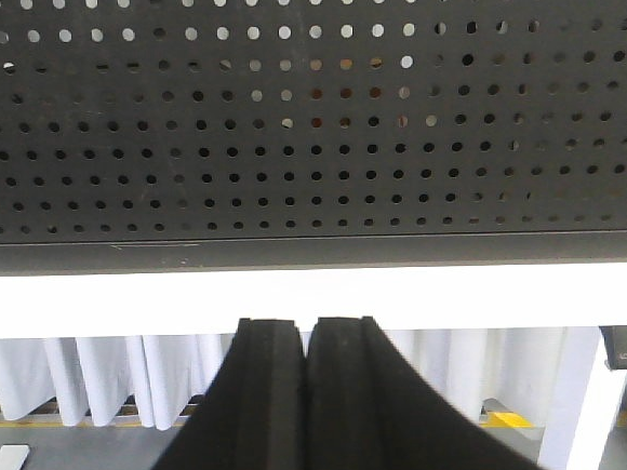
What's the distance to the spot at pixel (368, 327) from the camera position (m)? 0.109 m.
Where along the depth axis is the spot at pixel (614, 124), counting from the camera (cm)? 29.8 cm.
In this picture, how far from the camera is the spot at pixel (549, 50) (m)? 0.278 m.
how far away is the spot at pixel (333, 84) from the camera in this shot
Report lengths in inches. 11.1 in.
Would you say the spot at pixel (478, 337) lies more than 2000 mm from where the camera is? No.
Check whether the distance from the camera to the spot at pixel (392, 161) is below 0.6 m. Yes.
